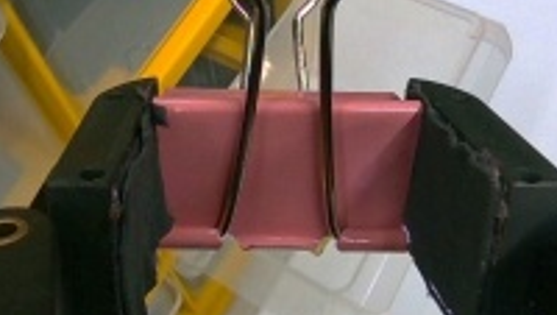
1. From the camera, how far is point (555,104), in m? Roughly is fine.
About 0.43 meters.
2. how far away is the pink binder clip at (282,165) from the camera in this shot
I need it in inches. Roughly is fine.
About 4 inches.
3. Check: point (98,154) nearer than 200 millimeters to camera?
Yes.
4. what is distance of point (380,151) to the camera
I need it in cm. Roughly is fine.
About 10 centimeters.
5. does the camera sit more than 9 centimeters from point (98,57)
Yes.
